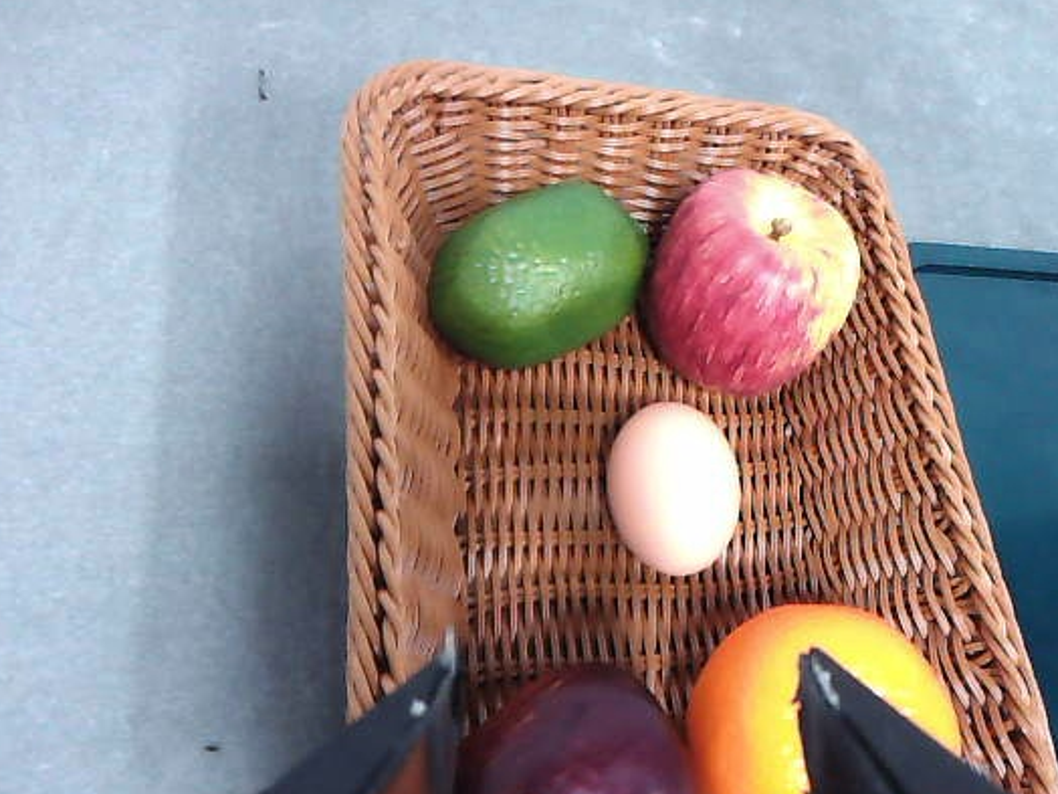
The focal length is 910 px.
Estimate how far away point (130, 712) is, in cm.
26.6
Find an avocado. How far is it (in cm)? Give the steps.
Pixel: (538, 271)
Opposite edges: (433, 321), (645, 230)
Apparent size = sqrt((645 - 433)^2 + (321 - 230)^2) = 231 px
Physical size ≈ 7.8 cm
Distance from the camera = focal length * physical size / apparent size = 910 * 7.8 / 231 = 30.7 cm
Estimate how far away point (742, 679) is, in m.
0.259
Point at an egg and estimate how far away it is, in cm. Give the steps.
Pixel: (671, 487)
Opposite edges: (673, 403), (673, 576)
Apparent size = 576 - 403 = 173 px
Physical size ≈ 5.8 cm
Distance from the camera = focal length * physical size / apparent size = 910 * 5.8 / 173 = 30.5 cm
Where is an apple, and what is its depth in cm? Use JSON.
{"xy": [750, 281], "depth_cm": 29.5}
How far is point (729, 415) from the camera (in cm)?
35.2
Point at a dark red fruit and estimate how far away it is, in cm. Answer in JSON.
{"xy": [572, 790], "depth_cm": 22.2}
